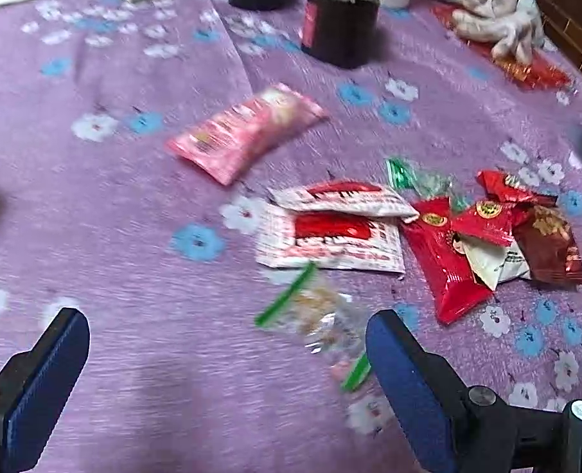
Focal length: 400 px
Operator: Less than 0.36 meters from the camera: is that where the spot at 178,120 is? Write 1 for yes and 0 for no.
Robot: 1
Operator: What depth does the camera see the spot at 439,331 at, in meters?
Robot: about 0.183 meters
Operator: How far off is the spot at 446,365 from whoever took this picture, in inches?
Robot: about 3.6 inches
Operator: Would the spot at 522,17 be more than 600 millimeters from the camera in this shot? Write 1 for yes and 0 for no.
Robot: 0
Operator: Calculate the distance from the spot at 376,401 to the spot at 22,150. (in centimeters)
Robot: about 23.9 centimeters
